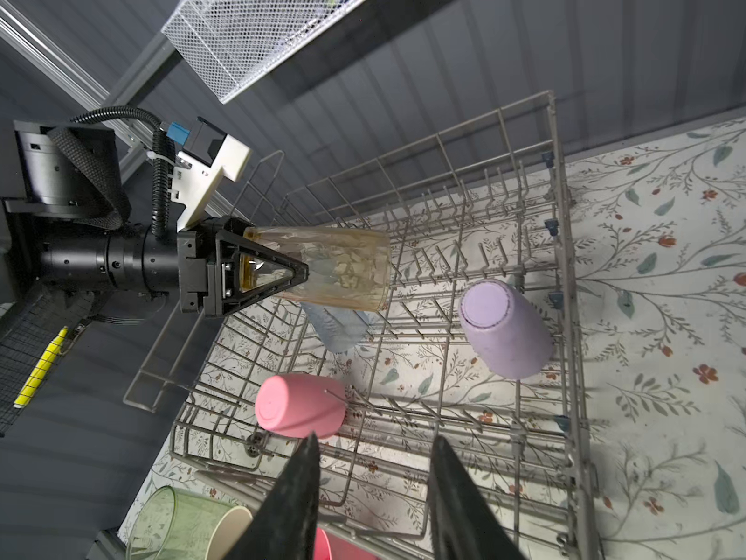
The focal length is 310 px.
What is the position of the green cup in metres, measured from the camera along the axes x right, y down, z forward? (-0.235, 0.279, 0.382)
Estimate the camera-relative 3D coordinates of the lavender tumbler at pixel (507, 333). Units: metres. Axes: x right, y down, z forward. (0.116, 0.048, 0.277)
